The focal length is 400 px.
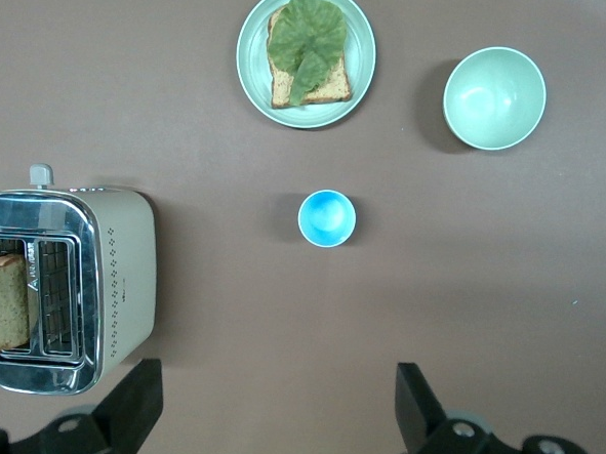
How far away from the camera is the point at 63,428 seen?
0.335ft

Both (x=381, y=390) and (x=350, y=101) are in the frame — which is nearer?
(x=350, y=101)

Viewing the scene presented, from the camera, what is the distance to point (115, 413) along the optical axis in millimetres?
115

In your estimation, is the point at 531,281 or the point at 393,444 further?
the point at 393,444

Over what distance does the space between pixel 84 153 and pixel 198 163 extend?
18.3 cm

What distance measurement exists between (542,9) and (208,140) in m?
0.52

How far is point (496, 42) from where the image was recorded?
574 millimetres

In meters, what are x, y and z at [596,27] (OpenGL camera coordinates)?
(0.417, 0.285, -0.565)

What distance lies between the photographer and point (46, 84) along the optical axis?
61.5cm

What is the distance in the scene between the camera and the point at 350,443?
0.66m

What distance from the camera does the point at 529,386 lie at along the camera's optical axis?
2.061ft

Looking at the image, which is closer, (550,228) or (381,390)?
(550,228)

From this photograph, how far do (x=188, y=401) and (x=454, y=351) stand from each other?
17.65 inches

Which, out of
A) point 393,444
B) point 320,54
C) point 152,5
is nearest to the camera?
point 320,54

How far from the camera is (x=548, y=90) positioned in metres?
0.58

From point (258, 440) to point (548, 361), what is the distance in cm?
49.0

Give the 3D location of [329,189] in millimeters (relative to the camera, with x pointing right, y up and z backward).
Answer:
(41, 58, -611)

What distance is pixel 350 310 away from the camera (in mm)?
630

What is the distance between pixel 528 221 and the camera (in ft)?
1.97

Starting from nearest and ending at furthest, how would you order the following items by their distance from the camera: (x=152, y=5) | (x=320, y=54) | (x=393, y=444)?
(x=320, y=54) < (x=152, y=5) < (x=393, y=444)

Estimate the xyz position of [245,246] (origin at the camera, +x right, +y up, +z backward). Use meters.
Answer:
(-0.091, -0.031, -0.629)

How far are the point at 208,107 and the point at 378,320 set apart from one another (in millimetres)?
424

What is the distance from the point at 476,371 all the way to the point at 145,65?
70.6 centimetres
